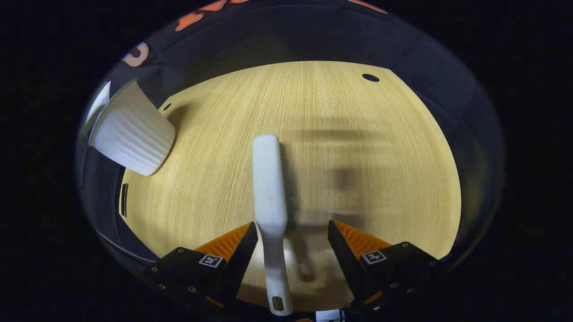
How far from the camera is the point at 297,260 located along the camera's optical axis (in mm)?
148

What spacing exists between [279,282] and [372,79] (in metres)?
0.477

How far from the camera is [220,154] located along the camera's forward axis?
22.4 centimetres

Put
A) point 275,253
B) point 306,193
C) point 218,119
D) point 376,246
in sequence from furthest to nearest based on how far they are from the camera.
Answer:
1. point 218,119
2. point 306,193
3. point 275,253
4. point 376,246

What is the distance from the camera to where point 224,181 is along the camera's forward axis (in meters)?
0.205

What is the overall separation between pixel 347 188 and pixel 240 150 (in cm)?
16.6

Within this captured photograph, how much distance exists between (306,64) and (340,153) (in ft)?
1.130

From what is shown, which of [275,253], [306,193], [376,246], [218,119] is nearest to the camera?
[376,246]

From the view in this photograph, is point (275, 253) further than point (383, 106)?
No

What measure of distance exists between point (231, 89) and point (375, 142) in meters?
0.355

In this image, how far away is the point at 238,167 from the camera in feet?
0.683

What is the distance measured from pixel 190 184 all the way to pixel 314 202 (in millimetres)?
201

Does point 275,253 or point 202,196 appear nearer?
point 275,253

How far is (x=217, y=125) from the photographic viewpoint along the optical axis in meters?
0.256

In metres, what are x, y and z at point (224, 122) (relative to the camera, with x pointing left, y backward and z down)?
(0.114, -0.254, -0.115)

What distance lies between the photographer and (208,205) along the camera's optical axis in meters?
0.195

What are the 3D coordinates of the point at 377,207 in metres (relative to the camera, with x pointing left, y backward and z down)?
(-0.117, -0.152, 0.046)

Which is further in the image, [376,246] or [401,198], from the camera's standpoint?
[401,198]

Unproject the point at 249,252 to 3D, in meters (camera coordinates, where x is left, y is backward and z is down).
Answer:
(0.031, -0.117, 0.081)

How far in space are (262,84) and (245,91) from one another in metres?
0.045

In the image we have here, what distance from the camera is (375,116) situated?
0.661 ft

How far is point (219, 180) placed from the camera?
20.7 cm

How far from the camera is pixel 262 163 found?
15.8 cm
